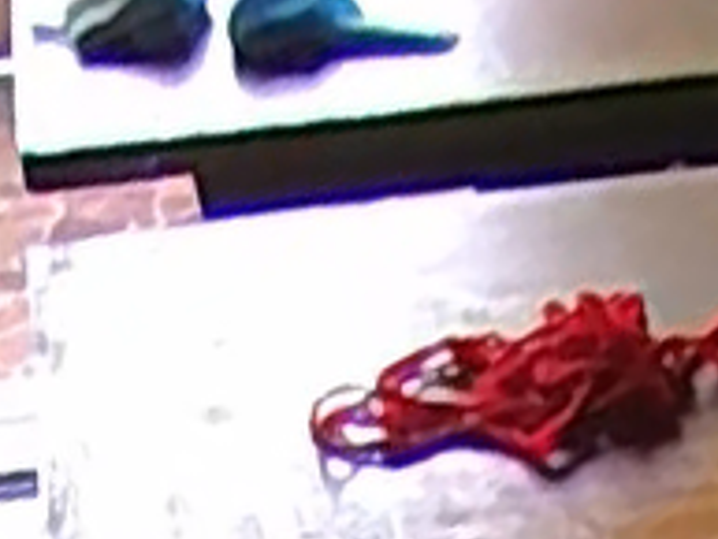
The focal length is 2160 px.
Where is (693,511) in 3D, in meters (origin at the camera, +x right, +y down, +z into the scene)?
(0.090, 0.065, 0.581)

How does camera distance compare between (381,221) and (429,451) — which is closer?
(429,451)

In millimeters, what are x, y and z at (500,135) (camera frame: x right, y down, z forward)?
(54, -51, 827)

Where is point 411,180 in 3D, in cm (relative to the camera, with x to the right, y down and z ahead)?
(2.0, -3.5, 84.1)

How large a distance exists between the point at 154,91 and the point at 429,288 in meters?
0.155

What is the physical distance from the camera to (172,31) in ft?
3.172

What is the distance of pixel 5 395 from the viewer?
240.4cm

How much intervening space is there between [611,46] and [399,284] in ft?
0.438

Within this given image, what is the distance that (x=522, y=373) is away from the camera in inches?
24.87

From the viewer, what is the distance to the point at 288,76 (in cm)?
90.8

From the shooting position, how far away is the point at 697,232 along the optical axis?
28.35 inches

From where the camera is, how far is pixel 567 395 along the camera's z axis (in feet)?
2.030

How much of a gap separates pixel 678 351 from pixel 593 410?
39mm

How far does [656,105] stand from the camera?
82.0cm

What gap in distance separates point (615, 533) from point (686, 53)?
1.057 feet

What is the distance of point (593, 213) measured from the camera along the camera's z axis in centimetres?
74.6

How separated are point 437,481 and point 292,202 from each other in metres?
0.245

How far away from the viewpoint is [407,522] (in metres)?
0.587

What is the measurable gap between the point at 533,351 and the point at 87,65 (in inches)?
13.78
